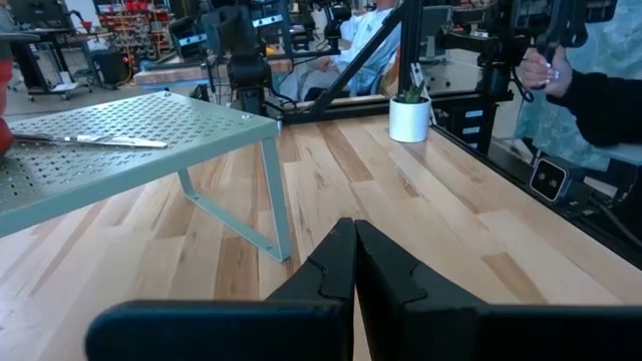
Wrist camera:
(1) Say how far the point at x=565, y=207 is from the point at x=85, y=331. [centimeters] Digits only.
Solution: 52.1
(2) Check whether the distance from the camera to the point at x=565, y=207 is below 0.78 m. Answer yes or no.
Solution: Yes
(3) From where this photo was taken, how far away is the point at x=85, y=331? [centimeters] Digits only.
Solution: 28.1
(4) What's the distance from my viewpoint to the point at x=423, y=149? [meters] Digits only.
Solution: 0.582
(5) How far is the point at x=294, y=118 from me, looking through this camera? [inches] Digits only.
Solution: 29.3
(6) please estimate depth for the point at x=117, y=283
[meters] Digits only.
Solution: 0.330
